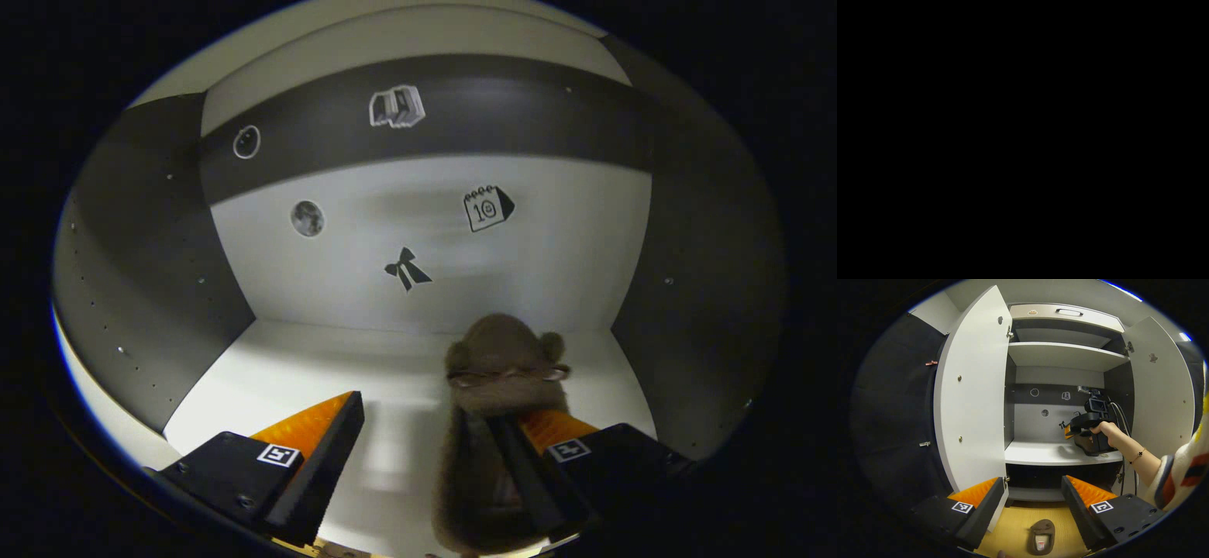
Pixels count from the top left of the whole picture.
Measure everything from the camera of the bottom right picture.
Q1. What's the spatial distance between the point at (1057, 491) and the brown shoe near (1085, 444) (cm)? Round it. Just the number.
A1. 26

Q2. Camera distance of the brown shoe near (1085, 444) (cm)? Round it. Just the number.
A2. 44

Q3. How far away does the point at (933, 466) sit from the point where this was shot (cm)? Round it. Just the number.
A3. 79

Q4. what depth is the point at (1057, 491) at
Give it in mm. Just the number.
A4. 420

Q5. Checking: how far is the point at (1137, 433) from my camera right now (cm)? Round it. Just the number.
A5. 28

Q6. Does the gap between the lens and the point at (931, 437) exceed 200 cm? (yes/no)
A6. No

